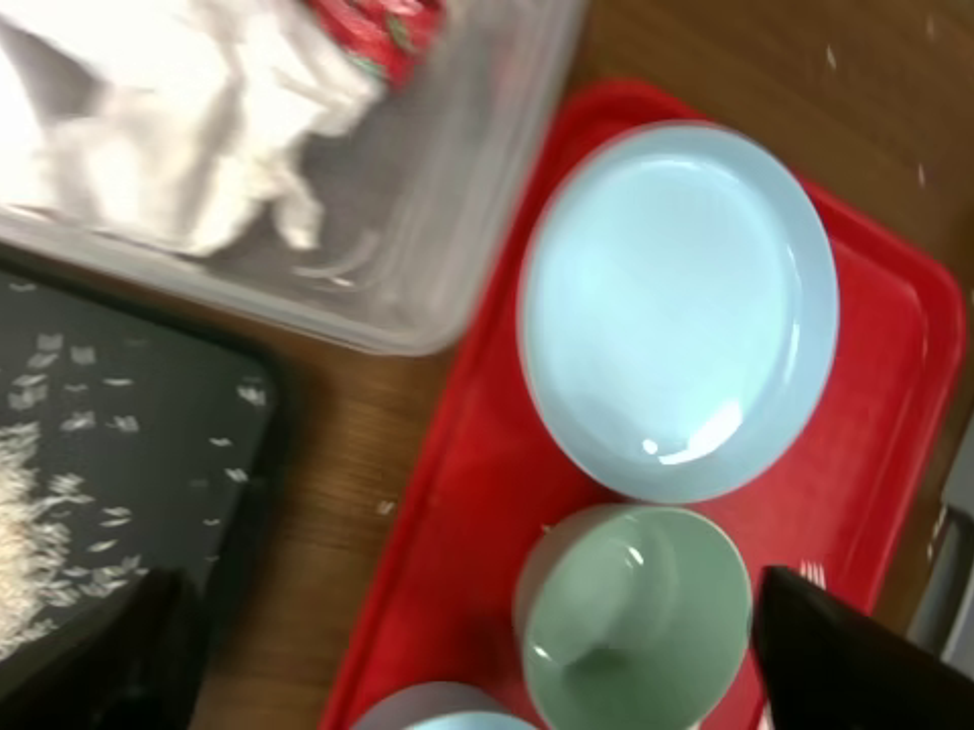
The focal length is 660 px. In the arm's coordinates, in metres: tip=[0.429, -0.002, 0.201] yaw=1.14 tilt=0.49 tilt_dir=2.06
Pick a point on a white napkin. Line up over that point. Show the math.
White napkin: at (228, 80)
Going straight down, the gripper lands at: (331, 410)
Error right in the picture ≈ -0.041 m
Error up in the picture ≈ 0.129 m
Picture right, in the arm's axes = (cos(yaw), sin(yaw)) = (cos(1.14), sin(1.14)) = (0.418, 0.909)
Picture up, in the arm's axes = (-sin(yaw), cos(yaw)) = (-0.909, 0.418)
Move = error right × picture right + error up × picture up = -0.041 × (0.418, 0.909) + 0.129 × (-0.909, 0.418) = (-0.134, 0.017) m
New position = tip + move = (0.429, -0.002) + (-0.134, 0.017) = (0.295, 0.015) m
Length of the move = √((-0.134)² + 0.017²) = 0.135 m
Lined up before the move (within 0.02 m)? 0.135 ≥ 0.02, so no
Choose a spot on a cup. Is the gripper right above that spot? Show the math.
Cup: at (634, 578)
Going straight down, the gripper lands at: (331, 410)
Error right in the picture ≈ 0.157 m
Error up in the picture ≈ -0.094 m
Picture right, in the arm's axes = (cos(yaw), sin(yaw)) = (cos(1.14), sin(1.14)) = (0.418, 0.909)
Picture up, in the arm's axes = (-sin(yaw), cos(yaw)) = (-0.909, 0.418)
Move = error right × picture right + error up × picture up = 0.157 × (0.418, 0.909) + (-0.094) × (-0.909, 0.418) = (0.151, 0.103) m
New position = tip + move = (0.429, -0.002) + (0.151, 0.103) = (0.580, 0.101) m
Length of the move = √(0.151² + 0.103²) = 0.183 m
Lined up (within 0.02 m)? 0.183 ≥ 0.02, so no
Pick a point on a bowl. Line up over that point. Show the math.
Bowl: at (678, 295)
Going straight down, the gripper lands at: (331, 410)
Error right in the picture ≈ 0.176 m
Error up in the picture ≈ 0.056 m
Picture right, in the arm's axes = (cos(yaw), sin(yaw)) = (cos(1.14), sin(1.14)) = (0.418, 0.909)
Picture up, in the arm's axes = (-sin(yaw), cos(yaw)) = (-0.909, 0.418)
Move = error right × picture right + error up × picture up = 0.176 × (0.418, 0.909) + 0.056 × (-0.909, 0.418) = (0.023, 0.183) m
New position = tip + move = (0.429, -0.002) + (0.023, 0.183) = (0.452, 0.181) m
Length of the move = √(0.023² + 0.183²) = 0.184 m
Lined up before the move (within 0.02 m)? 0.184 ≥ 0.02, so no
